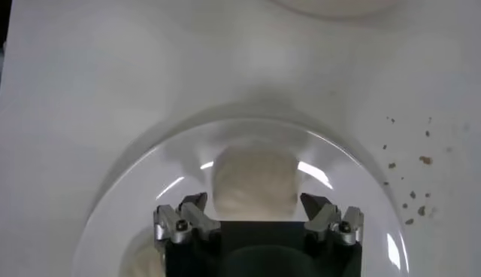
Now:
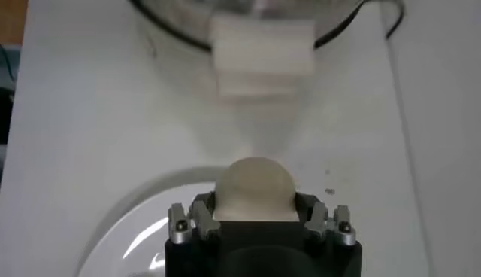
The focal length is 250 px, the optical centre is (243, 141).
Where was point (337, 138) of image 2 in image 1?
[448, 92]
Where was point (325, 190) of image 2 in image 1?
[420, 159]
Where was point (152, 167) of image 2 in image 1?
[196, 91]
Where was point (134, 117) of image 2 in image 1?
[178, 20]
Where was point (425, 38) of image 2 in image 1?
out of view
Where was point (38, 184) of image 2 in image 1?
[50, 91]
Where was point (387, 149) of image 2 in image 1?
out of view
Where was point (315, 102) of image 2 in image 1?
[426, 36]
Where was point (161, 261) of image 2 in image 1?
hidden
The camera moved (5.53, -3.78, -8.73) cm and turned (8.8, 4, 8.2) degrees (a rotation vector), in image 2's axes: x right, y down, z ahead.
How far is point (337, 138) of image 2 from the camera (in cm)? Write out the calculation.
Match in image 1: (448, 92)
Lens distortion: small
Without the rotation = (448, 92) rotated by (-8.8, -4, -8.2) degrees = (410, 107)
Disparity in x = 410 - 337 = 73 px
Pixels from centre = 410 - 243 = 167 px
Depth = (focal length · move right - pixels from centre · move ahead) / disparity = (250 · 5.53 - 167 · (-8.73)) / 73 = (1382.5 - (-1457.91)) / 73 = 2840.41 / 73 = 38.9 cm
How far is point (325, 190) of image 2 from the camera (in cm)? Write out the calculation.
Match in image 1: (420, 159)
Lens distortion: small
Without the rotation = (420, 159) rotated by (-8.8, -4, -8.2) degrees = (401, 173)
Disparity in x = 401 - 325 = 76 px
Pixels from centre = 401 - 243 = 158 px
Depth = (focal length · move right - pixels from centre · move ahead) / disparity = (250 · 5.53 - 158 · (-8.73)) / 76 = (1382.5 - (-1379.34)) / 76 = 2761.84 / 76 = 36.3 cm
